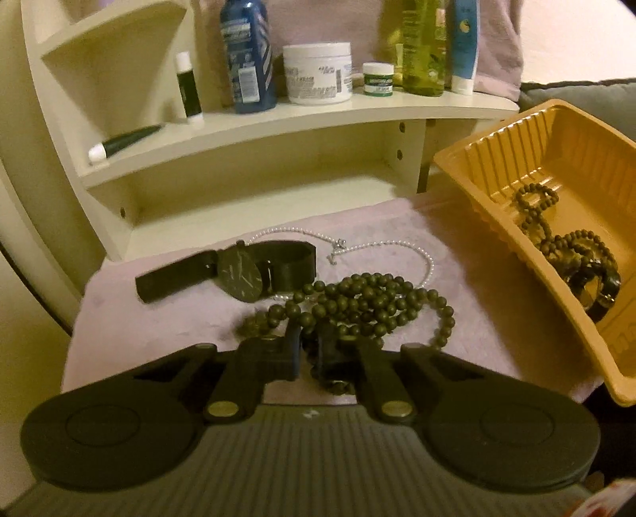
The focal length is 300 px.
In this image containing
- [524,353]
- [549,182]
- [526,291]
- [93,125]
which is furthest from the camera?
[549,182]

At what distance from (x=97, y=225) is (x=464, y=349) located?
0.31 meters

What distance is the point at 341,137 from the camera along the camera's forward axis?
1.080ft

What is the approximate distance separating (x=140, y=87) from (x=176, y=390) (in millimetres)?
298

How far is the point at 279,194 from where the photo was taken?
315mm

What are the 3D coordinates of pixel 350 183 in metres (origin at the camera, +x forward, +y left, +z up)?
(0.323, -0.044, 0.077)

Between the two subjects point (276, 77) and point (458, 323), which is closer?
point (458, 323)

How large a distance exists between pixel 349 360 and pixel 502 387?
0.166 feet

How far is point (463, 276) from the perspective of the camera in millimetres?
200

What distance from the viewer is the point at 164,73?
0.23 metres

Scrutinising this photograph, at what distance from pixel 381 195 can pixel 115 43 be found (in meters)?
0.33

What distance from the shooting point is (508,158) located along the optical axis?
0.25 m

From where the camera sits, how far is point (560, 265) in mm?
174

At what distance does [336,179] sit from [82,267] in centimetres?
39.5

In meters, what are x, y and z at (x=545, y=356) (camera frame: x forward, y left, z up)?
(0.139, -0.151, -0.067)

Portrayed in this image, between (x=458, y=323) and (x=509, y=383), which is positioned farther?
(x=458, y=323)

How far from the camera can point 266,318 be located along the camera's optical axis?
0.616 feet

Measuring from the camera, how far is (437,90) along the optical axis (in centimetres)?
25.5

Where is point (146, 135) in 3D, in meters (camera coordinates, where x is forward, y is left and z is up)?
(0.235, 0.154, 0.111)

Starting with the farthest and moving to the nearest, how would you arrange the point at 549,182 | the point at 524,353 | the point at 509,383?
the point at 549,182 → the point at 524,353 → the point at 509,383

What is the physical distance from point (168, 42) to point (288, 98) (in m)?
0.14

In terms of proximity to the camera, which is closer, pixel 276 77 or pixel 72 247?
pixel 276 77

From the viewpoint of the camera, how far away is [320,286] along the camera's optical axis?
199mm
